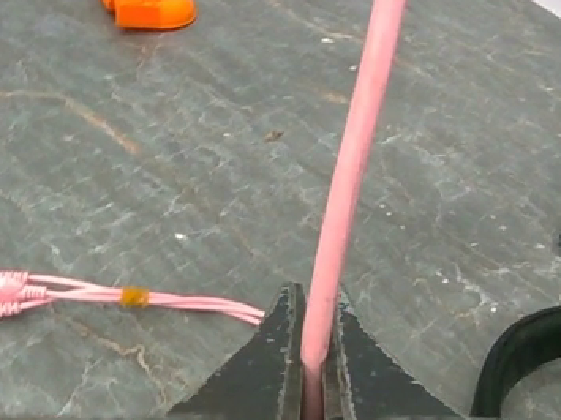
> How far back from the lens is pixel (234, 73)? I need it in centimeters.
52.9 cm
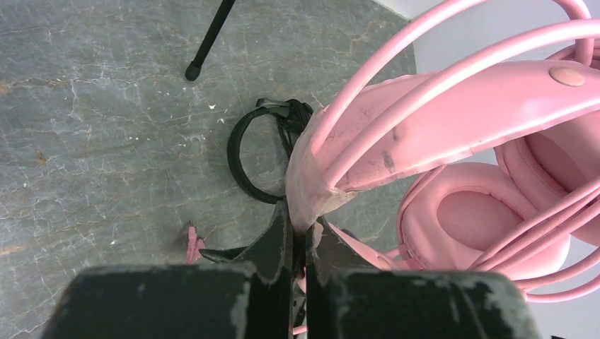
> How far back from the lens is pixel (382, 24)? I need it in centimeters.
78.4 cm
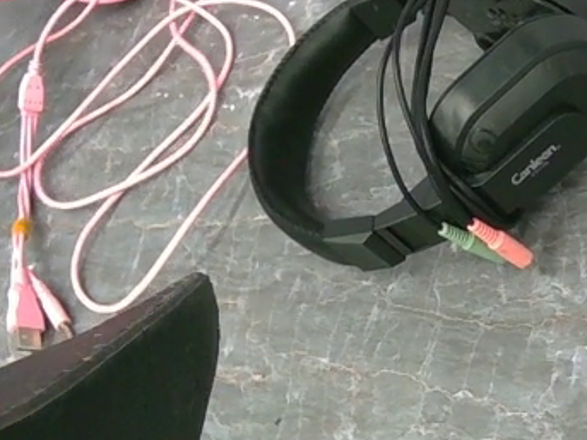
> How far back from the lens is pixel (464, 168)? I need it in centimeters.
27.8 cm
